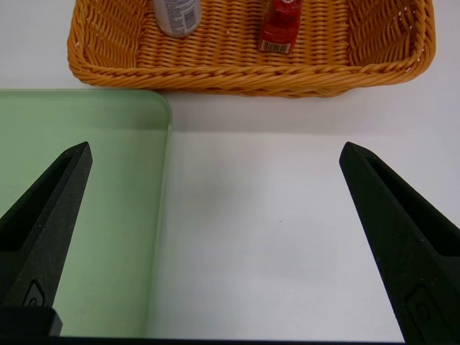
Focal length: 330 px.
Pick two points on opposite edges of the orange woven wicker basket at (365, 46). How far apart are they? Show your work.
Actual size ≈ 29.2 cm
Edge pixels: (68, 41), (434, 41)
Apparent size = 434 − 68 = 366 px
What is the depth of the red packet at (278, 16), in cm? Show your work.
Actual size ≈ 3.1 cm
Edge pixels: (264, 14), (300, 21)
Apparent size = √((300 − 264)² + (21 − 14)²) = 37 px
Distance from the camera = focal length × actual size / apparent size = 330 × 3.1 / 37 = 27.6 cm
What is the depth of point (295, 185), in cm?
30.9
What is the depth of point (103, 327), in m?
0.296
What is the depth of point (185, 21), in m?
0.330
